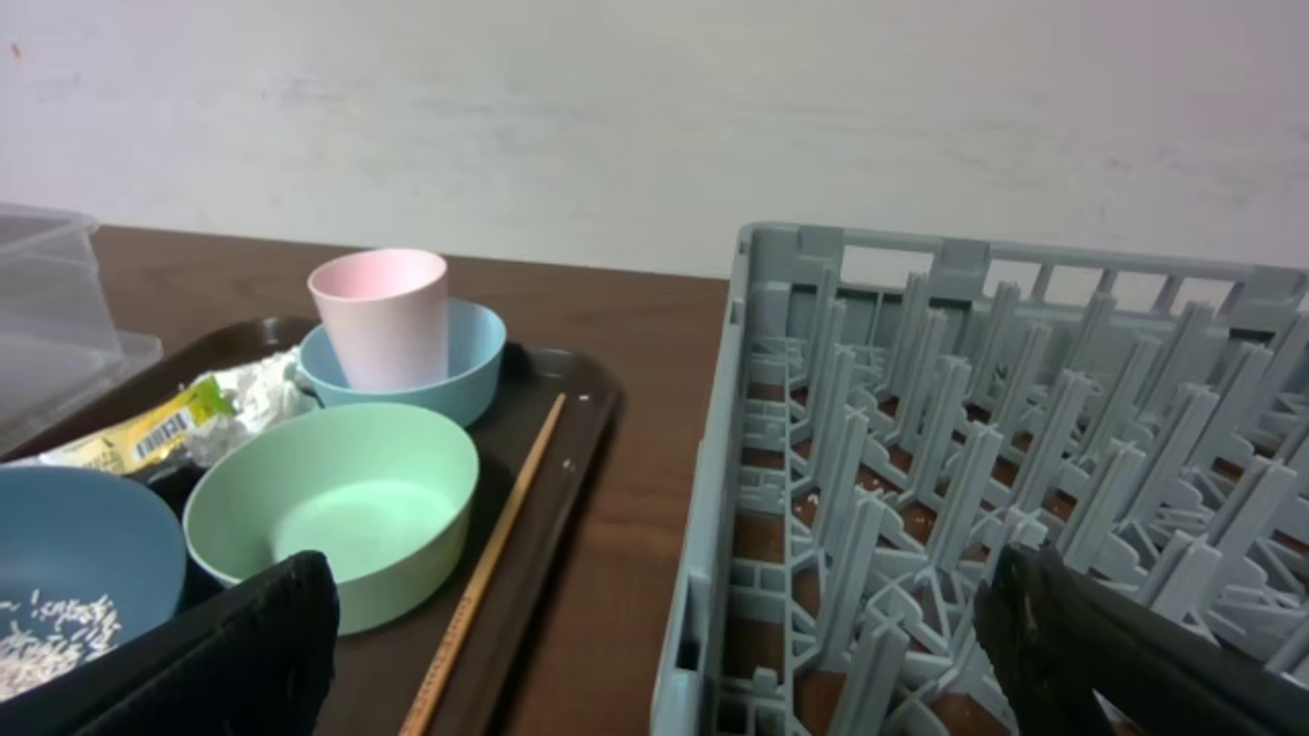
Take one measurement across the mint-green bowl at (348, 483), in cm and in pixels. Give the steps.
Actual span ~ 11.7 cm
Opposite edges: (229, 456), (461, 553)
Apparent span = sqrt((461 - 229)**2 + (553 - 456)**2) = 251 px
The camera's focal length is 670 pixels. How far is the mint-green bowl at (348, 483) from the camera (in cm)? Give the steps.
Depth = focal length * actual span / apparent span = 670 * 11.7 / 251 = 31.2 cm
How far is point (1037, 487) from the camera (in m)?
0.327
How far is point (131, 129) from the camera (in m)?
0.642
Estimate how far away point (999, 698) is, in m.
0.250
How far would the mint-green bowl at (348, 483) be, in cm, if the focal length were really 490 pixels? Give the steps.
Depth = focal length * actual span / apparent span = 490 * 11.7 / 251 = 22.8 cm
